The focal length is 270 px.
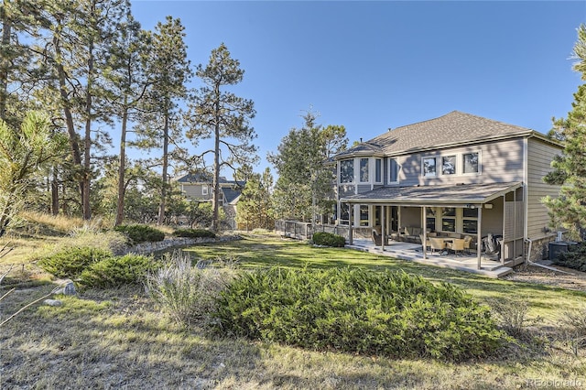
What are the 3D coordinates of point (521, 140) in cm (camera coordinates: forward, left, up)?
(1150, -986, 235)

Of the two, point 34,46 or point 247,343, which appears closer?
point 247,343

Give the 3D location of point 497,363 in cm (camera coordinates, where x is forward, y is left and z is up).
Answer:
(352, -270, -223)

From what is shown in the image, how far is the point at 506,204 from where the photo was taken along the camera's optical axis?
35.0 feet

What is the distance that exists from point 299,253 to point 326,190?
5656mm

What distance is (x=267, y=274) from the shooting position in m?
5.32

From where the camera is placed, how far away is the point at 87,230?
9.59 metres

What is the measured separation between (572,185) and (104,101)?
789 inches

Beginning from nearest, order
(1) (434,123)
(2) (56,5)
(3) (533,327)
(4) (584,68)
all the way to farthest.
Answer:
(3) (533,327)
(4) (584,68)
(2) (56,5)
(1) (434,123)

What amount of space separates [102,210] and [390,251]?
21.9m

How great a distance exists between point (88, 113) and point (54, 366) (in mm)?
13972

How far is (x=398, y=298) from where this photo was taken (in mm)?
4148

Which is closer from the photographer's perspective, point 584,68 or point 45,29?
point 584,68

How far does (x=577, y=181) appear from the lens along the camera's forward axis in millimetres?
7141

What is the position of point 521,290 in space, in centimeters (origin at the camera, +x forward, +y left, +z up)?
(770, -661, -277)

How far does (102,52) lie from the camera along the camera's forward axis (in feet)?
45.2

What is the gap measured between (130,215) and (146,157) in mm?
8955

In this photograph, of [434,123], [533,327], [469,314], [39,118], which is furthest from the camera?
[434,123]

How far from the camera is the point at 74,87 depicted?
44.6 feet

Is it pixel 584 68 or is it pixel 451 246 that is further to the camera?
pixel 451 246

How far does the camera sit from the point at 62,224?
40.8ft

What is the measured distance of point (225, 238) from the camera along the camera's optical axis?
57.6 feet

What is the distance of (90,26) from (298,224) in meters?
15.3
